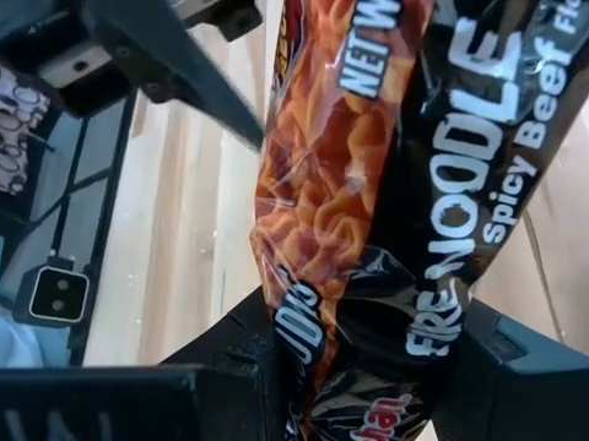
distant one of the spot at (123, 154), the dark noodle packet at pixel (423, 184):
spot at (123, 154)
the spot at (7, 50) depth (cm):
14.9
the spot at (37, 246) vs the spot at (136, 299) nearer camera:
spot at (136, 299)
the spot at (223, 33) range from camera (cm):
19.6
